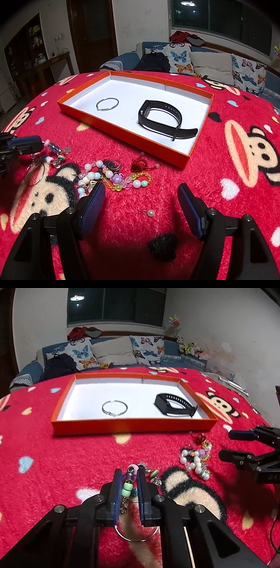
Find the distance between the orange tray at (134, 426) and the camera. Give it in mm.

Somewhere near 205 millimeters.

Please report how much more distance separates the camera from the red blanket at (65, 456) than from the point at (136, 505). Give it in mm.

About 33 millimeters further away.

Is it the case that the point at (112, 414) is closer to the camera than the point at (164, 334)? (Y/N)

Y

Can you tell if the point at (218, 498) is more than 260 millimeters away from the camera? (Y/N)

N

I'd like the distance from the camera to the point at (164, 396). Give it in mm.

298 millimeters, roughly.

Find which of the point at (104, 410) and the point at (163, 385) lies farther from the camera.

The point at (163, 385) is the farther one.

